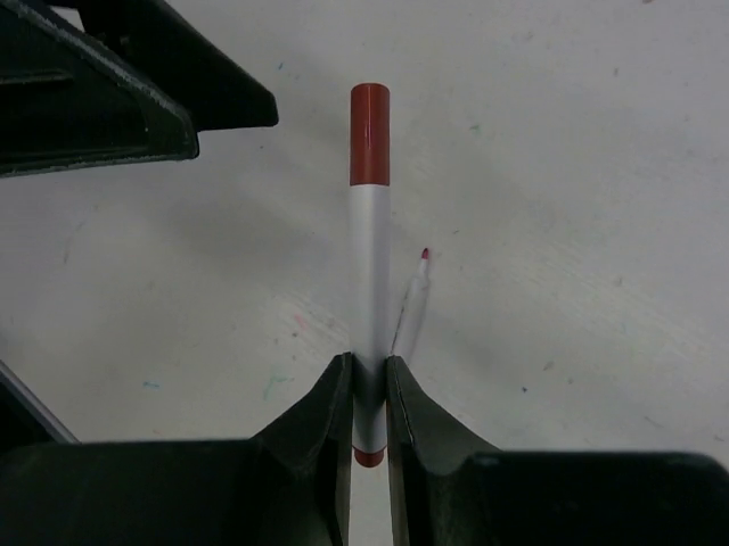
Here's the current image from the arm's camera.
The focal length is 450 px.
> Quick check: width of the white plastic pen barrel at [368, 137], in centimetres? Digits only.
1.1
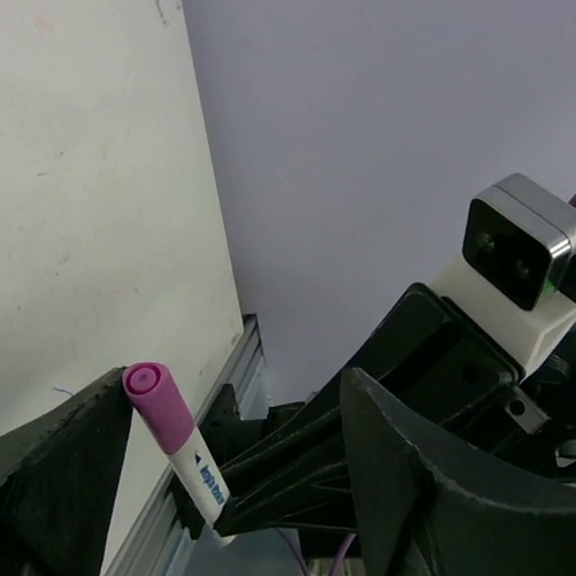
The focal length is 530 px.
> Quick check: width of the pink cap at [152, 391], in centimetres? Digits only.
1.1
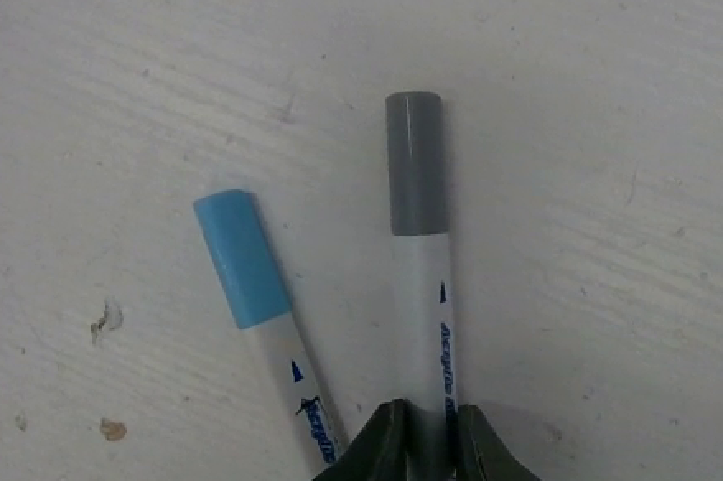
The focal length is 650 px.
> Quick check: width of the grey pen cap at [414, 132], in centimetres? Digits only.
1.1
